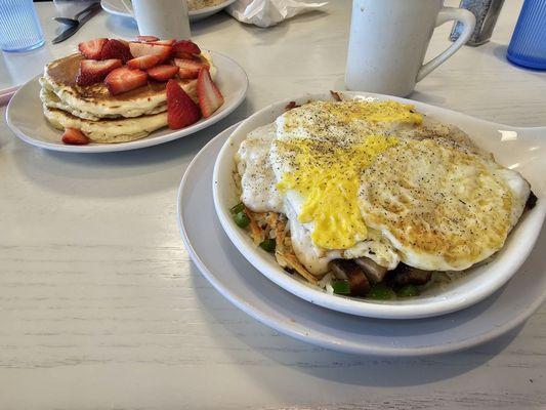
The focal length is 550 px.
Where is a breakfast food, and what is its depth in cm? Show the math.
Location: (373, 196)
Opposite edges: (236, 179), (520, 214)
Apparent size = sqrt((520 - 236)**2 + (214 - 179)**2) = 286 px
Real size ~ 18.4 cm
Distance from the camera = focal length * real size / apparent size = 550 * 18.4 / 286 = 35.4 cm
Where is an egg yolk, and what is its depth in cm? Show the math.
Location: (331, 186)
Opposite edges: (330, 141), (332, 248)
Apparent size = sqrt((332 - 330)**2 + (248 - 141)**2) = 107 px
Real size ~ 6.8 cm
Distance from the camera = focal length * real size / apparent size = 550 * 6.8 / 107 = 35.0 cm
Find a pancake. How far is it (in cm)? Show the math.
Location: (100, 94)
Opposite edges: (43, 86), (195, 100)
Apparent size = sqrt((195 - 43)**2 + (100 - 86)**2) = 153 px
Real size ~ 13.5 cm
Distance from the camera = focal length * real size / apparent size = 550 * 13.5 / 153 = 48.5 cm
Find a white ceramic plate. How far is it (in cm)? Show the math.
Location: (49, 135)
Opposite edges: (12, 129), (244, 96)
Apparent size = sqrt((244 - 12)**2 + (129 - 96)**2) = 234 px
Real size ~ 21.6 cm
Distance from the camera = focal length * real size / apparent size = 550 * 21.6 / 234 = 50.8 cm
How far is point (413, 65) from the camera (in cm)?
52.1
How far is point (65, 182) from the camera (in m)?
0.461
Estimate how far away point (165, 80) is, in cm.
50.8
